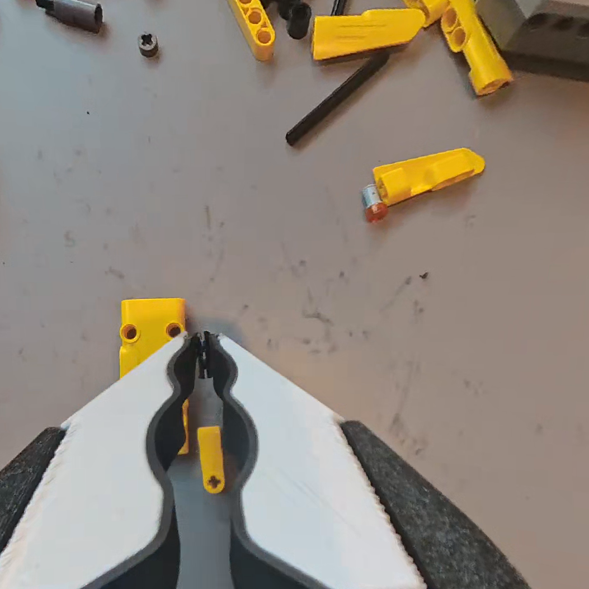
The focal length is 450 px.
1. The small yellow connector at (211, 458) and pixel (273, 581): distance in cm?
9.4 centimetres.
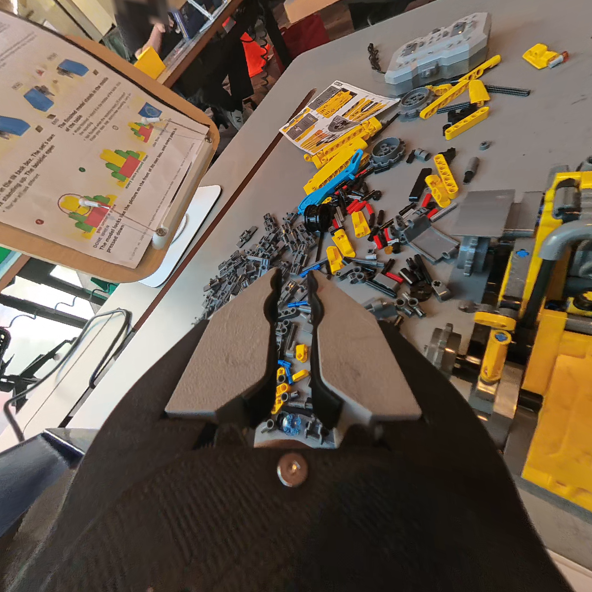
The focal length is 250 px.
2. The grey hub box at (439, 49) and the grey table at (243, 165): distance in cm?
32.6 centimetres.
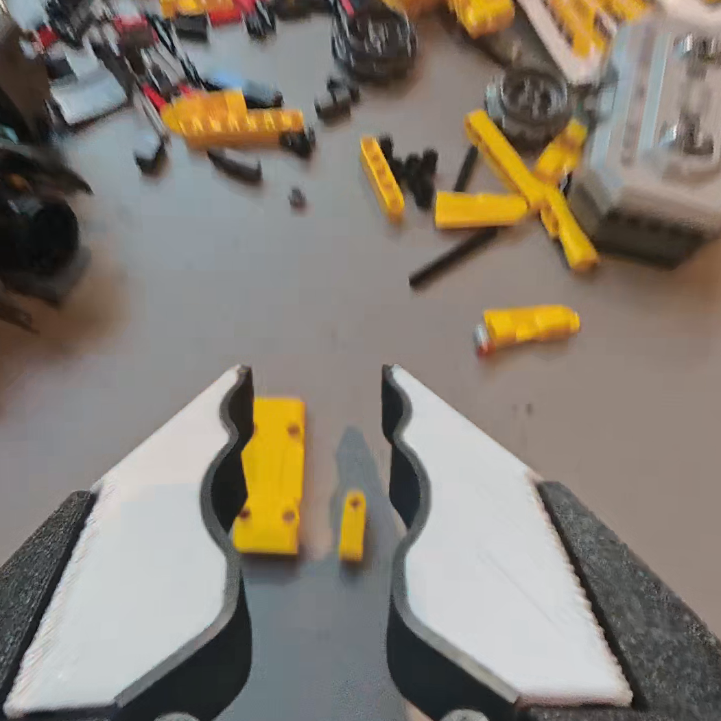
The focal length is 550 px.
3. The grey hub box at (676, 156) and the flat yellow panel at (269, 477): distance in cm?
19.6 centimetres.
